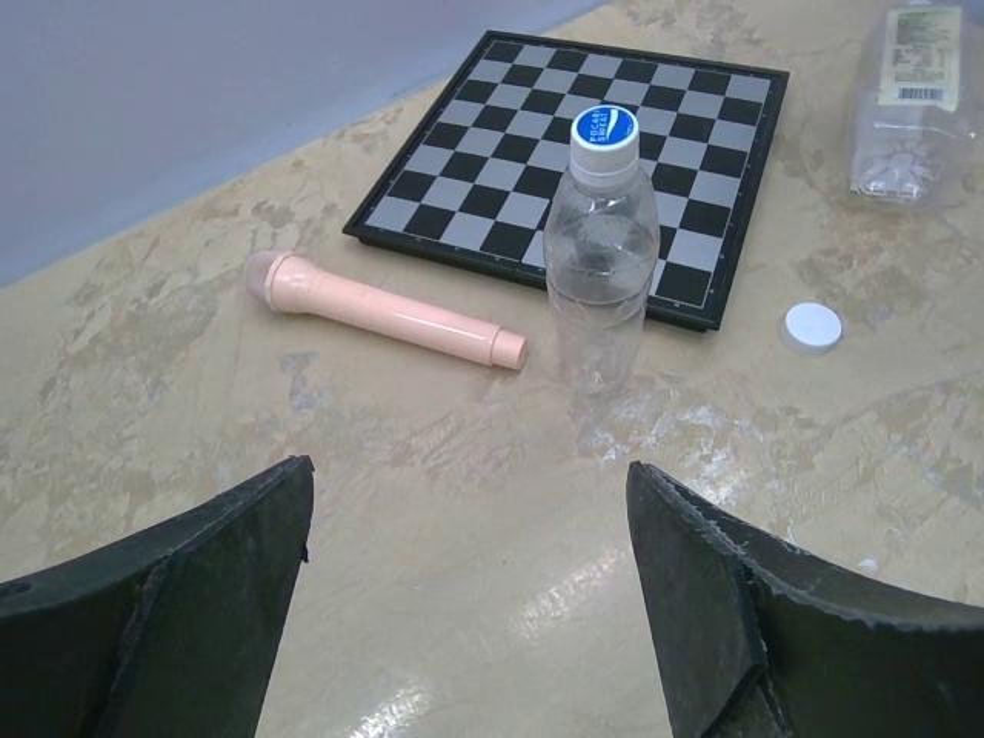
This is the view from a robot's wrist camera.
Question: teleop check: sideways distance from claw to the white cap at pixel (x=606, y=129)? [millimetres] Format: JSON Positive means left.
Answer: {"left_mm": -55}

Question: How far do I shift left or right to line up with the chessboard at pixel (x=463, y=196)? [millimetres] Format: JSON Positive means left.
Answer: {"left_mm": 22}

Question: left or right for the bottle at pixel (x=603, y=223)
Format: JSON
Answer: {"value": "right"}

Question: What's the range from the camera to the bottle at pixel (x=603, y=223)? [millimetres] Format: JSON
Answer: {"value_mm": 286}

